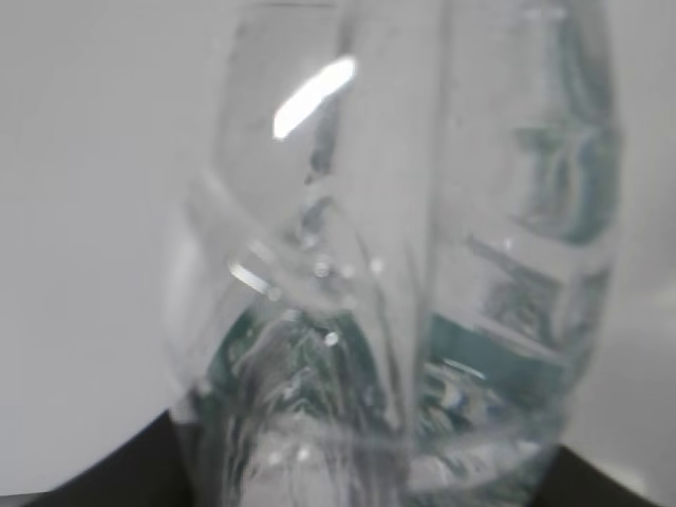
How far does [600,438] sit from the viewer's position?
0.20 meters

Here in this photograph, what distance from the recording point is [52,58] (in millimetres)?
277

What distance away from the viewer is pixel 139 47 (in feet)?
0.91

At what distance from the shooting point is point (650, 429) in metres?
0.18

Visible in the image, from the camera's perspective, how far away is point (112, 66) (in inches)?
10.89

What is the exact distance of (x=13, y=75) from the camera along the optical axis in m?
0.28

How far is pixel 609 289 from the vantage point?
0.21 m

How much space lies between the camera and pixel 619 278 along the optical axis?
0.20m

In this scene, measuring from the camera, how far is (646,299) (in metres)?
0.19

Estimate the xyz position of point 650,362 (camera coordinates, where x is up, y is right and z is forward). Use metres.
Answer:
(-0.043, 0.108, 0.183)
